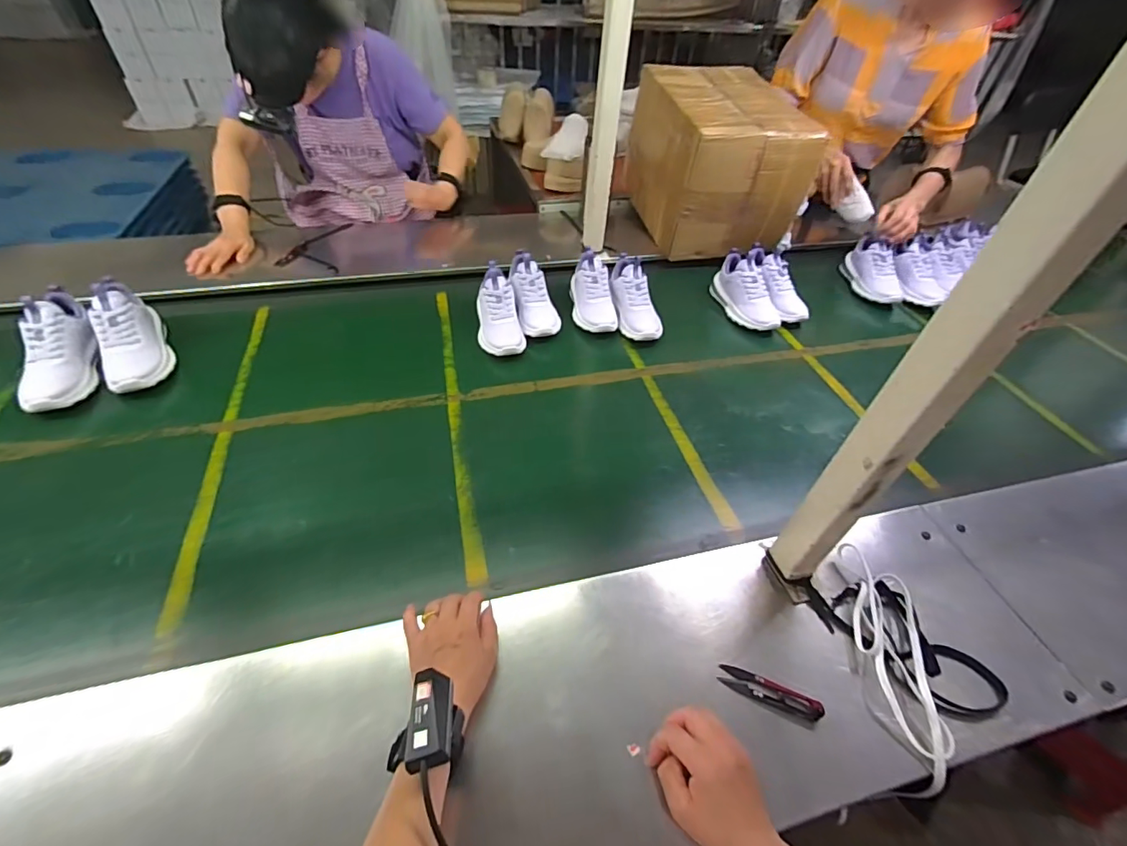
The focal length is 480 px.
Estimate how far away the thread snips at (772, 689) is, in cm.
50.3
